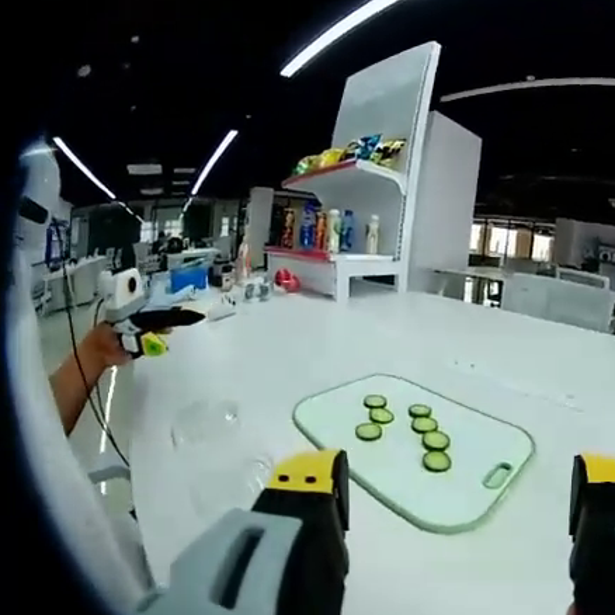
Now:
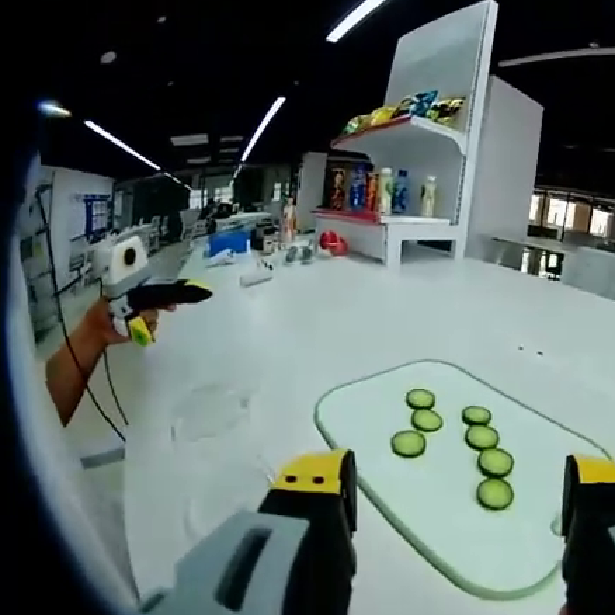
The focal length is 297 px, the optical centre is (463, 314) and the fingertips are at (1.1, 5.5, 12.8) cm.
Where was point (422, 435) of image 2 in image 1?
[379, 425]
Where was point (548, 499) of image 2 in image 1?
[481, 465]
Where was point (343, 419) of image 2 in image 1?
[316, 418]
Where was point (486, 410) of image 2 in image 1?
[427, 407]
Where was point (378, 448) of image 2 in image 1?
[346, 436]
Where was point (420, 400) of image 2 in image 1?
[375, 402]
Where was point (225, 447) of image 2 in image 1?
[221, 447]
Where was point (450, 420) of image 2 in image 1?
[399, 415]
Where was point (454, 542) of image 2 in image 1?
[408, 494]
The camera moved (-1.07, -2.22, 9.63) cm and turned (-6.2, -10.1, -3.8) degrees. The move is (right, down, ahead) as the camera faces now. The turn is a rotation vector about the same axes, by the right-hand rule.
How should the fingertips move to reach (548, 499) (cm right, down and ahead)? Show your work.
Match in image 1: (481, 465)
Lens distortion: too large to triangulate
Depth ≈ 20.8 cm
Right of the camera ≈ 7.2 cm
Down from the camera ≈ 15.6 cm
From the fingertips = (right, down, depth) - fingertips = (7.2, 15.6, 20.8) - (1.1, 5.5, 12.8) = (6.1, 10.1, 8.0) cm
If I closed now, would that point be between the fingertips? no
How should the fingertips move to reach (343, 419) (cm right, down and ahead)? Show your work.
Match in image 1: (316, 418)
Lens distortion: too large to triangulate
Depth ≈ 27.3 cm
Right of the camera ≈ -12.3 cm
Down from the camera ≈ 10.8 cm
From the fingertips = (right, down, depth) - fingertips = (-12.3, 10.8, 27.3) - (1.1, 5.5, 12.8) = (-13.4, 5.3, 14.5) cm
If I closed now, would that point be between the fingertips? no
